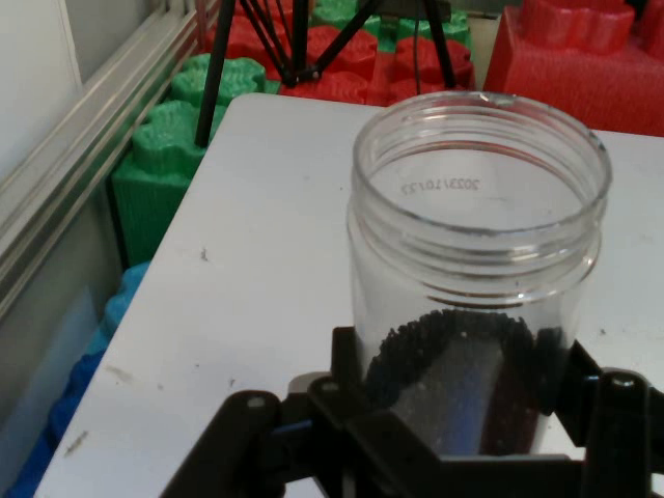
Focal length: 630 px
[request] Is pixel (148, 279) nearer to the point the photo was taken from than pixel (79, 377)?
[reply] Yes
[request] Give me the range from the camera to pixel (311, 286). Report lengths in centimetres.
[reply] 50.2 cm
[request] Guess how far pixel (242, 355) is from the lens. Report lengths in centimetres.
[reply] 44.3 cm
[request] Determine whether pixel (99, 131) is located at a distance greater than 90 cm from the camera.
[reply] No
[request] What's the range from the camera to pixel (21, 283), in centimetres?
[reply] 55.7 cm
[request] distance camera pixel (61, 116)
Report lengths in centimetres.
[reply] 71.0 cm
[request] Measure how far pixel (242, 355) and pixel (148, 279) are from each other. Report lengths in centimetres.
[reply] 10.8 cm
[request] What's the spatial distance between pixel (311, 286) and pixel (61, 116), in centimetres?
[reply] 39.6 cm
